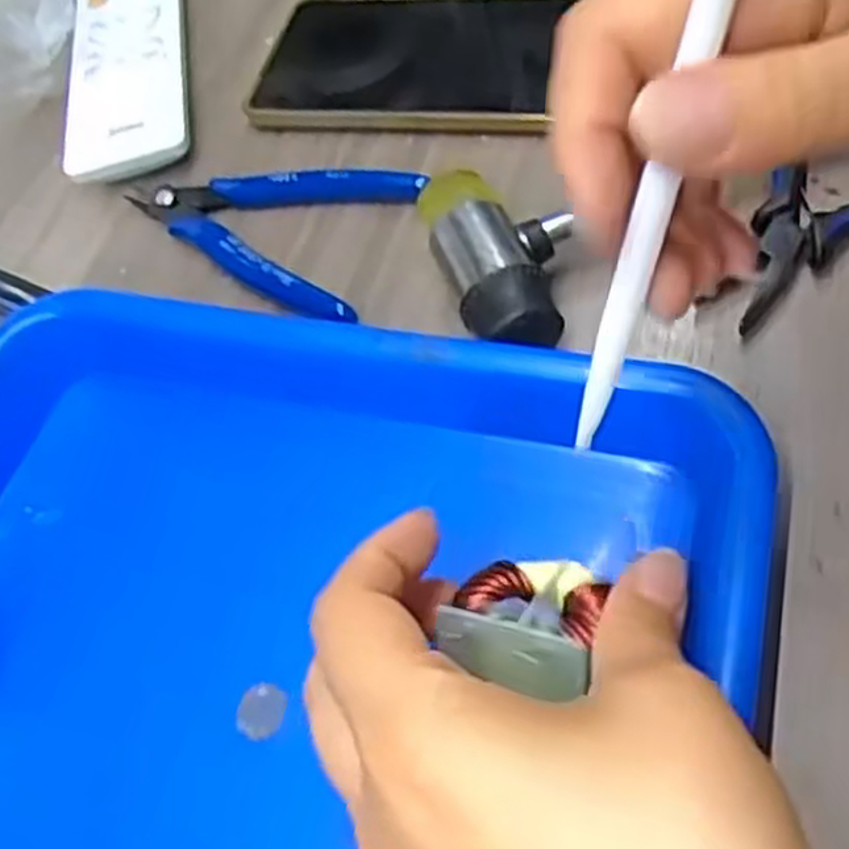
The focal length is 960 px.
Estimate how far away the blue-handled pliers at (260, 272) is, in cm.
35.9
